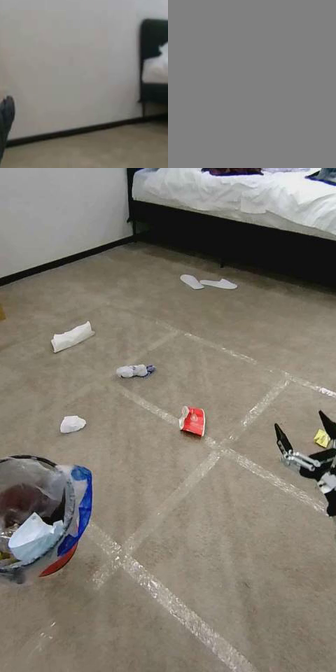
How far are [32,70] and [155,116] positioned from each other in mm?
1392

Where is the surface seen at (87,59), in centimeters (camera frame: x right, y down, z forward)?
(3.7, -17.6, 276.5)

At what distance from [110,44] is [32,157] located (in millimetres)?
1210

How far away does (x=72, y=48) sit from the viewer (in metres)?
2.694

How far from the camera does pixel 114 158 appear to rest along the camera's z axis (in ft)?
6.533

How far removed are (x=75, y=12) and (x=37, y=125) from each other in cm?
86.2

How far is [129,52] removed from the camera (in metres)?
2.984

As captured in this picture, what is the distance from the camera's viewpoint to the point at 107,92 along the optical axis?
2.863 metres

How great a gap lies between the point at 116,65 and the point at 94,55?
0.265m

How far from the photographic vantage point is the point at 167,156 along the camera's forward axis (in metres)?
1.936

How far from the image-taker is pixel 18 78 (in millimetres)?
2472

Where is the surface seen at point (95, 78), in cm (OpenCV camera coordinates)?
(12.2, -3.4, 280.9)

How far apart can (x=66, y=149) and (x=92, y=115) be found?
56.5 centimetres

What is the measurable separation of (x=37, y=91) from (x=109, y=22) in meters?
0.901

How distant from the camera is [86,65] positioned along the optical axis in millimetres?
2760

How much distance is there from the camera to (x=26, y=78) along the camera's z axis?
250.5 cm

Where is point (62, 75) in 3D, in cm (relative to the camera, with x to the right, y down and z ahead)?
(-18.9, -6.0, 265.3)

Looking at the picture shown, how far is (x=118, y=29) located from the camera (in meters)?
2.919
